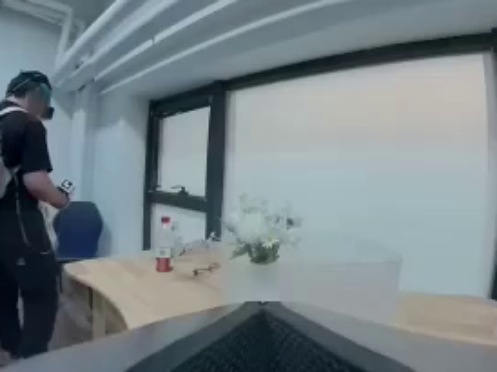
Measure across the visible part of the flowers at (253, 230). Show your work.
True span ≈ 14.4 cm
Endpoints: (225, 222), (293, 241)
Span in pixels = √((293 − 225)² + (241 − 222)²) = 71 px
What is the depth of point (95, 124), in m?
2.492
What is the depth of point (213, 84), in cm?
184.4
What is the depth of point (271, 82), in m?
1.638
